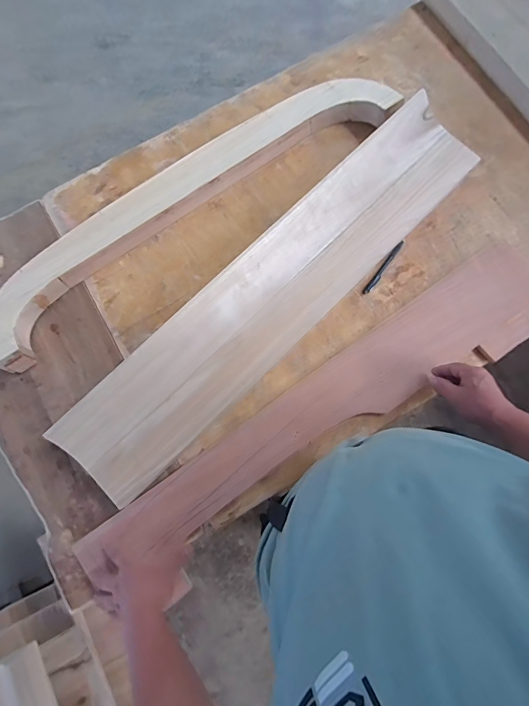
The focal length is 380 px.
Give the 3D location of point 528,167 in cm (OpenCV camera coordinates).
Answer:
(55.3, -38.9, 80.6)

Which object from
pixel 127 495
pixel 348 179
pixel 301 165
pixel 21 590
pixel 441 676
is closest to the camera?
pixel 441 676

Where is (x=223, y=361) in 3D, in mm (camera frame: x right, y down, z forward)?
(-72, 15, 681)

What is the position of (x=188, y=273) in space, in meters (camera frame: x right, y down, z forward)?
(-0.149, -0.156, 0.755)

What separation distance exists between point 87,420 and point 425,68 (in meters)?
1.01

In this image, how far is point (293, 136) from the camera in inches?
30.98

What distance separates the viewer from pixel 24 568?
48.10 inches

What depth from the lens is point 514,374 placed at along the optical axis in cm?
154.3

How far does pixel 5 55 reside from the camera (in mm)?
1794

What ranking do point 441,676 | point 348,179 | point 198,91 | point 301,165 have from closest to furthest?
point 441,676
point 348,179
point 301,165
point 198,91

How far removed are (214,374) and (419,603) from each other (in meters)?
0.51

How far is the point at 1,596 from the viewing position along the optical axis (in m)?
1.22

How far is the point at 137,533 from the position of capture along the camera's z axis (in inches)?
24.90

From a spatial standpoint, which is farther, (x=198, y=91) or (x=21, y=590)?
(x=198, y=91)

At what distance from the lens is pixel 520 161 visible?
80.8 centimetres

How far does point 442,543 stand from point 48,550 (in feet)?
2.21

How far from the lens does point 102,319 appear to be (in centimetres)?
74.8

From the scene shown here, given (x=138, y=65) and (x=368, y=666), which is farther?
(x=138, y=65)

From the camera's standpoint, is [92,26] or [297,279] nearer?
[297,279]

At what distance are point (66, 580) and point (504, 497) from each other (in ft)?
2.26

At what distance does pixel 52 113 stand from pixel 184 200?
149.2cm

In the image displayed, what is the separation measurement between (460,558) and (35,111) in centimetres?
225.3

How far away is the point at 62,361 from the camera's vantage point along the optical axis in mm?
732
